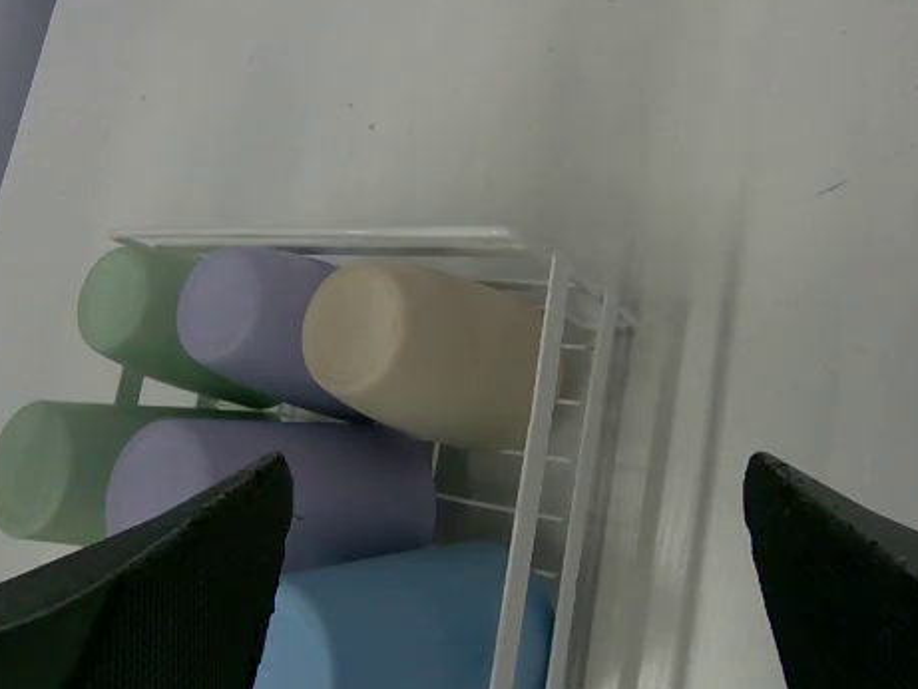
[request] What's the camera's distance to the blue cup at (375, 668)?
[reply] The camera is separated from the blue cup at (375, 668) by 25.5 cm.
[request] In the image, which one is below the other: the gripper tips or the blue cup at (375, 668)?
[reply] The blue cup at (375, 668) appears below the gripper tips in the image.
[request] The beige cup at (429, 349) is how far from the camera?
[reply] Along the camera's viewing axis, the beige cup at (429, 349) is 28.4 cm out.
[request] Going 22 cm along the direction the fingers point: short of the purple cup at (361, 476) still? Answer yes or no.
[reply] no
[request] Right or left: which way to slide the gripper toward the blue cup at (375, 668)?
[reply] In the photo, the blue cup at (375, 668) is found to the left of the gripper.
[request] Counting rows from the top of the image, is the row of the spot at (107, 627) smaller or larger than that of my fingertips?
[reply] The row number is larger for the spot at (107, 627).
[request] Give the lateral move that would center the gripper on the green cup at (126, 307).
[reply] The left-right offset of the green cup at (126, 307) with respect to the end effector is 18.2 cm to the left.
